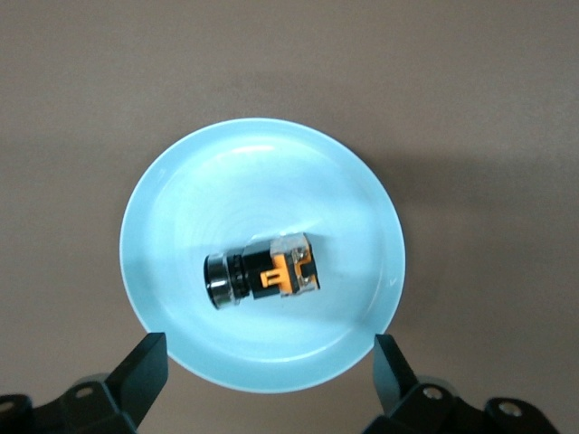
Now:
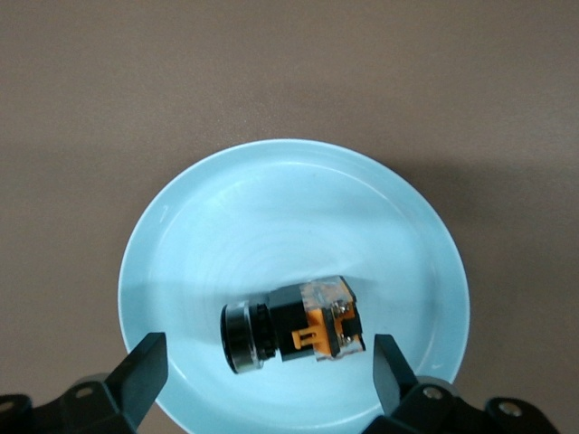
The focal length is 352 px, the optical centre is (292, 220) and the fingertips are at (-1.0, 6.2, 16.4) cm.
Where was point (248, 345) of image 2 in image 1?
[226, 286]
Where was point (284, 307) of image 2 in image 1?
[255, 255]
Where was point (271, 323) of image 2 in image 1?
[244, 267]
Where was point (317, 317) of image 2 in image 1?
[280, 262]
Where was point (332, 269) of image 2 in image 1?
[297, 227]
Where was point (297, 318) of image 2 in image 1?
[265, 262]
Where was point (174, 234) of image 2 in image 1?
[165, 199]
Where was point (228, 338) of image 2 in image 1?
[210, 281]
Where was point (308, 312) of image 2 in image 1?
[273, 257]
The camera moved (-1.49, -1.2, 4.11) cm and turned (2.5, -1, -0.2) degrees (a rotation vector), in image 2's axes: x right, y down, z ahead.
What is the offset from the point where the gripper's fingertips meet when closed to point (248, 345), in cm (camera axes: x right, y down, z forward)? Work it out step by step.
In image 1: (226, 286)
Lens distortion: small
Corrected for the turn = (226, 286) rotated by (-2.5, 1, 0.2) degrees = (232, 302)
Parallax in y = 302 - 345 = -43 px
Pixels from centre = 302 - 220 = 82 px
Depth = (focal length * move down - pixels from centre * move ahead) / parallax = (352 * (-1.2) - 82 * 4.11) / (-43) = (-422.4 - 337.02) / (-43) = -759.42 / (-43) = 17.7 cm
Right of the camera = (x - centre x) * depth / focal length = (248 - 292) * 17.7 / 352 = -2.2 cm
Down from the camera = (y - centre y) * depth / focal length = (345 - 220) * 17.7 / 352 = 6.3 cm
From the fingertips = (right, down, depth) - fingertips = (-2.2, 6.3, 17.7) - (-1.0, 6.2, 16.4) = (-1.2, 0.1, 1.3) cm
Would the fingertips close on that exact spot? maybe
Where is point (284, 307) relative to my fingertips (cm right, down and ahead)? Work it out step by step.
In image 1: (255, 255)
Lens distortion: small
Corrected for the turn = (255, 255) rotated by (-2.5, 1, 0.2) degrees = (261, 270)
Parallax in y = 270 - 307 = -37 px
Pixels from centre = 270 - 220 = 50 px
Depth = (focal length * move down - pixels from centre * move ahead) / parallax = (352 * (-1.2) - 50 * 4.11) / (-37) = (-422.4 - 205.5) / (-37) = -627.9 / (-37) = 17.0 cm
Right of the camera = (x - centre x) * depth / focal length = (284 - 292) * 17.0 / 352 = -0.4 cm
Down from the camera = (y - centre y) * depth / focal length = (307 - 220) * 17.0 / 352 = 4.2 cm
From the fingertips = (right, down, depth) - fingertips = (-0.4, 4.2, 17.0) - (-1.0, 6.2, 16.4) = (0.6, -2.0, 0.6) cm
Would the fingertips close on that exact spot? no
